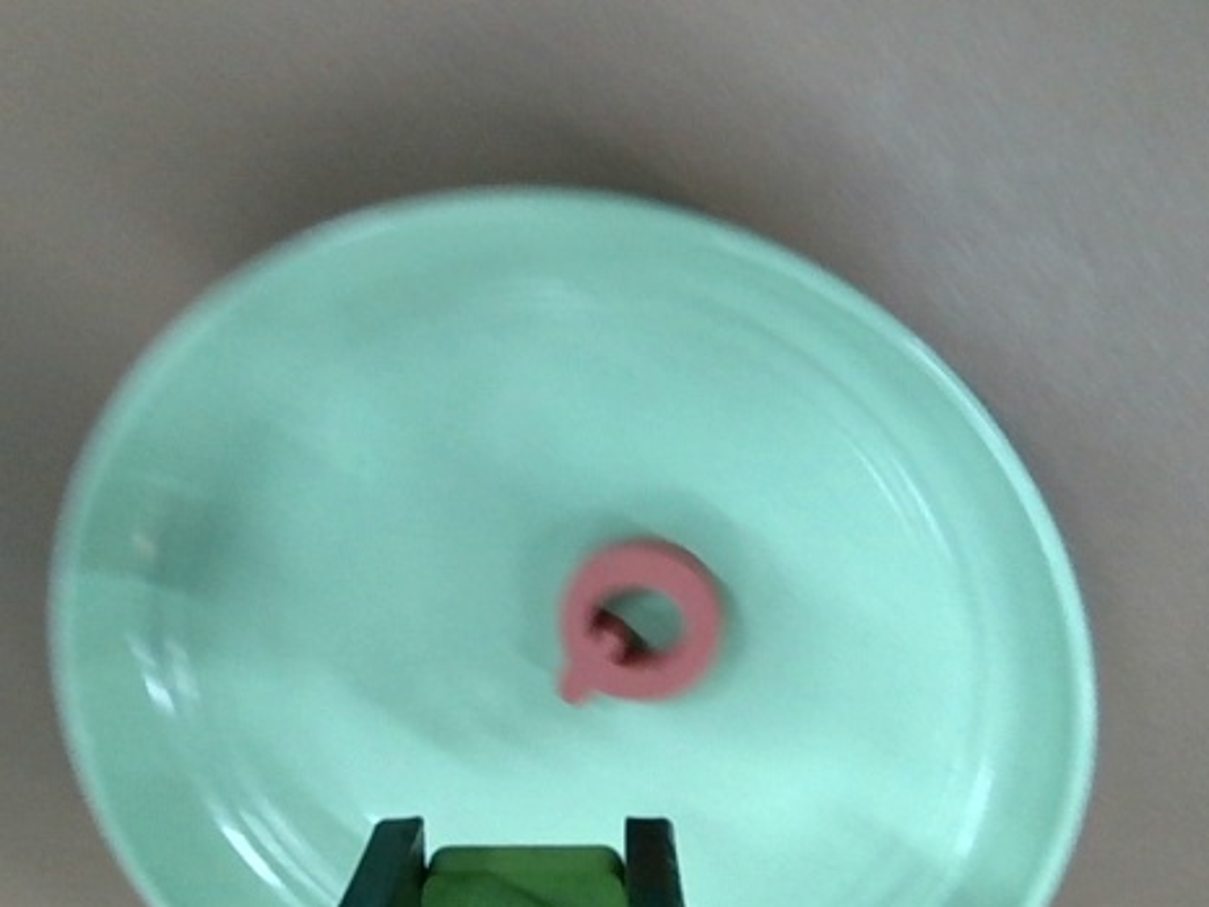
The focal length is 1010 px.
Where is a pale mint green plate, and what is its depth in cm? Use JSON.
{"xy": [341, 495], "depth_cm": 20.3}
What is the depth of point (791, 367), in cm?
18.0
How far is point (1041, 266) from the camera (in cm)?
17.7
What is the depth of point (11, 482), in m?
0.220
